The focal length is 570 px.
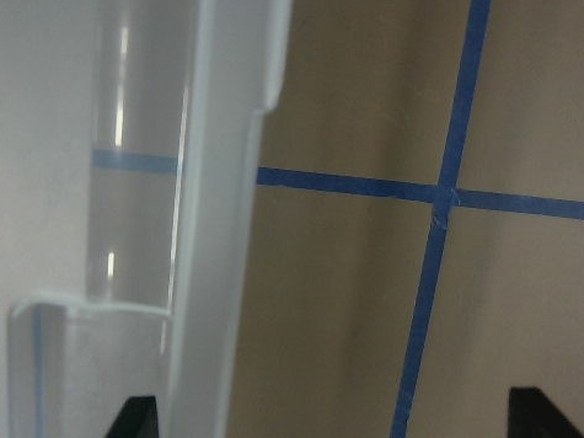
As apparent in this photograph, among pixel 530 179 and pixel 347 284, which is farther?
pixel 347 284

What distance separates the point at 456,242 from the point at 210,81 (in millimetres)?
163

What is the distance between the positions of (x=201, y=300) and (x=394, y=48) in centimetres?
18.0

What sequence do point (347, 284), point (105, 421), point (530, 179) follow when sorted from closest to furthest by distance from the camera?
point (530, 179)
point (347, 284)
point (105, 421)

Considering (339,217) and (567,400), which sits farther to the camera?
(567,400)

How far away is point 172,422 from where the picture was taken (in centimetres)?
37.0

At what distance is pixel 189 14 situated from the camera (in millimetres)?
288

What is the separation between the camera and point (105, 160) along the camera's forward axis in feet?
1.029

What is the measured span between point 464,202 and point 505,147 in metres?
0.037

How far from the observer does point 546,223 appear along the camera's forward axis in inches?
12.58

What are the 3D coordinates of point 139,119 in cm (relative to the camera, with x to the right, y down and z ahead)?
(-8.2, -5.3, 30.6)

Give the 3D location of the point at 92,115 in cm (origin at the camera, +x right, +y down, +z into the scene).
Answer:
(-10.7, -5.6, 30.6)

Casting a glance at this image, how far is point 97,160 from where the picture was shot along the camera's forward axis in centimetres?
31.4

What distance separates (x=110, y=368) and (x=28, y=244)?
9.1cm

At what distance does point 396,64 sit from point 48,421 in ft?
1.009

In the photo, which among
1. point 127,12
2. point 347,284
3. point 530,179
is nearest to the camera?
point 127,12

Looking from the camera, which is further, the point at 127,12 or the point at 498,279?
the point at 498,279

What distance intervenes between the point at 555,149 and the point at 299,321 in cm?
17.3

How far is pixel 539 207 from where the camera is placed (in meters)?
0.317

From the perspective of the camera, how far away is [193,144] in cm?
31.0

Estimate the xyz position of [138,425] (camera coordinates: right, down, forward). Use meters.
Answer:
(-0.035, 0.046, 0.130)

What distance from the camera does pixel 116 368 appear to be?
357mm

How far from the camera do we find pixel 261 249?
329mm
